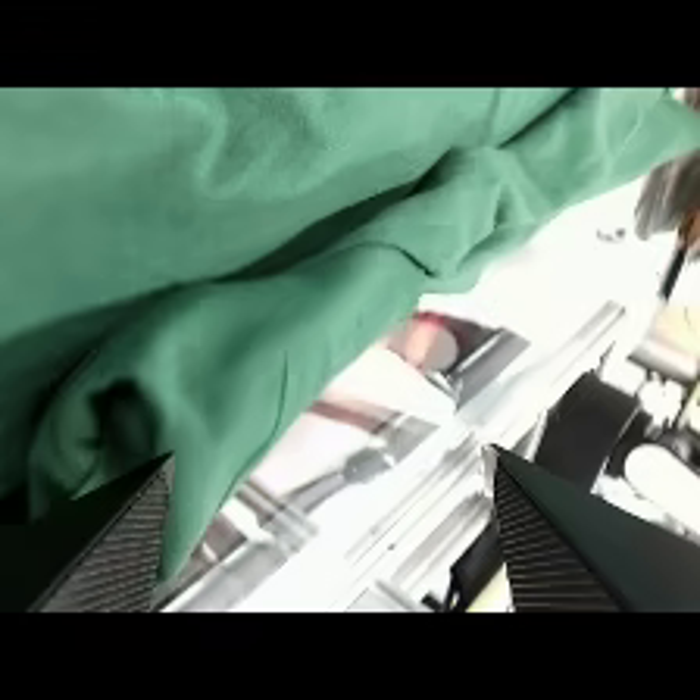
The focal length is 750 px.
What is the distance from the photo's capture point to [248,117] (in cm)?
24.1

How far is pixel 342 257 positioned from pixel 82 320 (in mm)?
93

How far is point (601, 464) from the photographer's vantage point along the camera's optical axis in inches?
30.28

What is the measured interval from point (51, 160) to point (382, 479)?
1.292 feet

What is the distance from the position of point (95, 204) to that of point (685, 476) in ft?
2.240

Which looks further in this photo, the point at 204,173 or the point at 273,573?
the point at 273,573

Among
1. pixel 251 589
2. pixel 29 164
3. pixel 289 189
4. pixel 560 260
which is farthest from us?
pixel 560 260

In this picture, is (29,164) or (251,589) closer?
(29,164)

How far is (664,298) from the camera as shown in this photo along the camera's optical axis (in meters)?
1.152

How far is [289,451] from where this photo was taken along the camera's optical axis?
42.9 cm

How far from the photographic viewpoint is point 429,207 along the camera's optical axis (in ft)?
1.031

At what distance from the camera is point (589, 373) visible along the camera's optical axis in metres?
0.820

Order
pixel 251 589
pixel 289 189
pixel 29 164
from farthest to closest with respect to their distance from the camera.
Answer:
1. pixel 251 589
2. pixel 289 189
3. pixel 29 164

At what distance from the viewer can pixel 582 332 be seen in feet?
2.757

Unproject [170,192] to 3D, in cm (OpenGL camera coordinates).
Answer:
(-4.9, 5.4, -23.6)

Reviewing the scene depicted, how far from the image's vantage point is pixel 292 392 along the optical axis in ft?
0.770

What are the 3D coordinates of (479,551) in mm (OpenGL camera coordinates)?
(189, -234, -925)

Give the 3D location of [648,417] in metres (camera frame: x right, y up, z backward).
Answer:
(0.334, -0.057, -0.777)

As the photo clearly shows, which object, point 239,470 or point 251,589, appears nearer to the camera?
point 239,470

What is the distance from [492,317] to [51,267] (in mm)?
428

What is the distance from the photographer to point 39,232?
210 millimetres

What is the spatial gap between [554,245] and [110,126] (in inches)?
19.21

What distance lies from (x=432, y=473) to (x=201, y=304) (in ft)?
1.489
